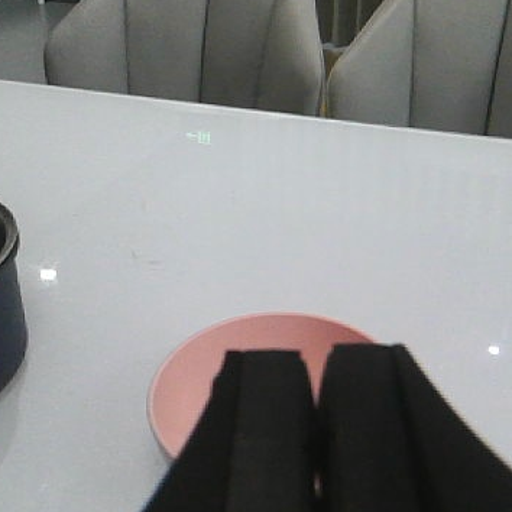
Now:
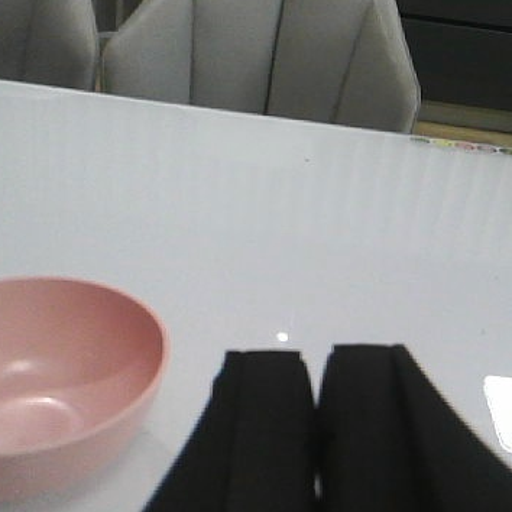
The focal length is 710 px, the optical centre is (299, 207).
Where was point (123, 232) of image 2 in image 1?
[354, 259]
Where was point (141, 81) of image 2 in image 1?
[362, 101]
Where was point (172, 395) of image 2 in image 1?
hidden
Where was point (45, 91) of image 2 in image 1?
[278, 117]
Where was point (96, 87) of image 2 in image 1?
[320, 108]
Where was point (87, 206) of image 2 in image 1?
[320, 232]
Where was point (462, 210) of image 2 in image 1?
out of view
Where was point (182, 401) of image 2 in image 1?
hidden
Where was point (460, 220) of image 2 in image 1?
out of view
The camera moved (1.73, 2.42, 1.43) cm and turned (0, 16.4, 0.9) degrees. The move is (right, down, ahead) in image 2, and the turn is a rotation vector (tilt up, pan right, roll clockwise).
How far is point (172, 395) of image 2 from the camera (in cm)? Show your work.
Match in image 1: hidden, so can't triangulate
Estimated depth ≈ 41.1 cm
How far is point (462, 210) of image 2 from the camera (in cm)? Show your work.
Match in image 1: out of view, so can't triangulate
Estimated depth ≈ 71.5 cm
